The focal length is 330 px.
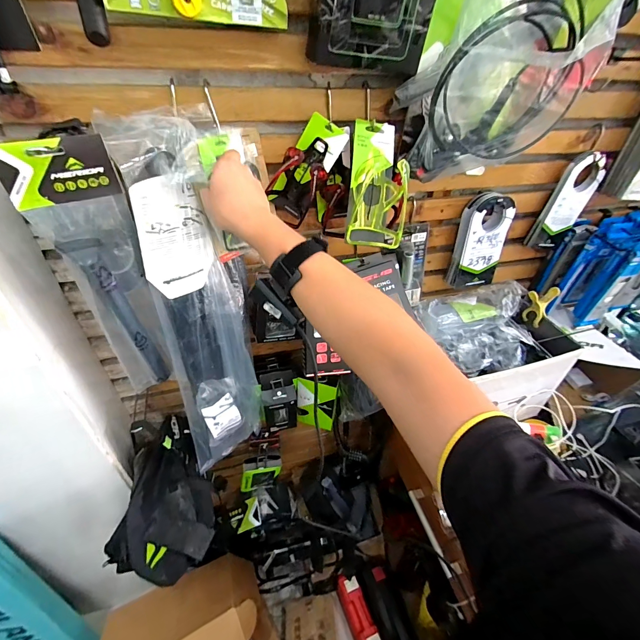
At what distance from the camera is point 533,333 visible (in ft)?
2.754

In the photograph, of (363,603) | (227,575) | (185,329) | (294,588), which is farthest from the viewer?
(294,588)

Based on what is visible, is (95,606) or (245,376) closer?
(245,376)

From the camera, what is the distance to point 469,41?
0.411m

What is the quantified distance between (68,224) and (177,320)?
0.198m

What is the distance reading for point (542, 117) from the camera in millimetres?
515

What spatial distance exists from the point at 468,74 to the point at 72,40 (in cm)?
54.7

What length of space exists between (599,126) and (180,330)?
0.907 meters

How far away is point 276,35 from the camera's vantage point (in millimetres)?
455

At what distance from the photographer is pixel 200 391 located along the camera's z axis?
65.0 centimetres

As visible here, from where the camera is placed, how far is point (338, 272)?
0.344 m

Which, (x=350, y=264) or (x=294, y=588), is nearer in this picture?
(x=350, y=264)

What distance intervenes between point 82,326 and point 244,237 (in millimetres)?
475

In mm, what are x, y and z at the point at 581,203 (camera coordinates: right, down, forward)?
(595, -266, 762)

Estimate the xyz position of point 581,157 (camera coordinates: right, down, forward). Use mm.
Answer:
(550, -342, 702)

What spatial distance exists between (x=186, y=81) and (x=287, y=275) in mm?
373

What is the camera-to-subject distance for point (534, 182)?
2.332 ft

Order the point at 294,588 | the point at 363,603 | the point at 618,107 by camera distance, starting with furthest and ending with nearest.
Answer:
1. the point at 294,588
2. the point at 363,603
3. the point at 618,107

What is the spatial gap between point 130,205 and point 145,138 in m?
0.094

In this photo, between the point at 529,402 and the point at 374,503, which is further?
the point at 374,503

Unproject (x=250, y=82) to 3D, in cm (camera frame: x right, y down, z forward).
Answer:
(-10.6, -36.4, 51.4)

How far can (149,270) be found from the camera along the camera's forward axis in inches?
19.47

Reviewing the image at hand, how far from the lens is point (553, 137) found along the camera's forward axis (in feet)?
2.229
